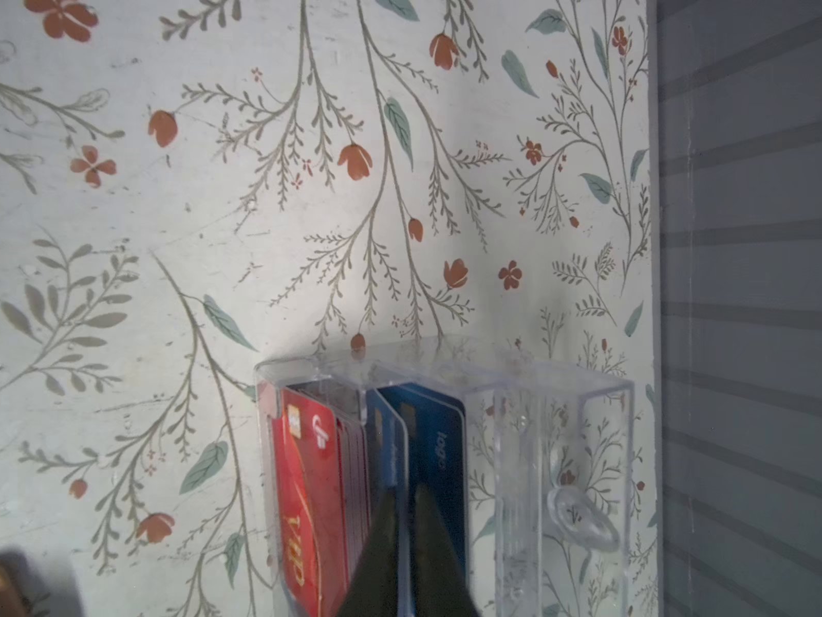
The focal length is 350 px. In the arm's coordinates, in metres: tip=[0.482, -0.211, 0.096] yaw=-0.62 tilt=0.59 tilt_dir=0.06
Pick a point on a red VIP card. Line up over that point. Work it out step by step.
Red VIP card: pixel (306, 433)
Going straight down, the gripper lands at: (322, 407)
Offset right in the image ≈ -0.015 m
Offset up in the image ≈ 0.006 m (measured parallel to the ground, though from here the point appears below the landing spot)
Image right, in the arm's axes = (cos(yaw), sin(yaw)) = (cos(-0.62), sin(-0.62)) = (0.814, -0.581)
Image up, in the arm's axes = (-sin(yaw), cos(yaw)) = (0.581, 0.814)
Move = offset right × image right + offset up × image up = -0.015 × (0.814, -0.581) + 0.006 × (0.581, 0.814) = (-0.009, 0.014) m
New position = tip + move = (0.482, -0.211) + (-0.009, 0.014) = (0.473, -0.197) m
Length of the move = √((-0.009)² + 0.014²) = 0.017 m
Already lined up (within 0.02 m)? 0.017 < 0.02, so yes
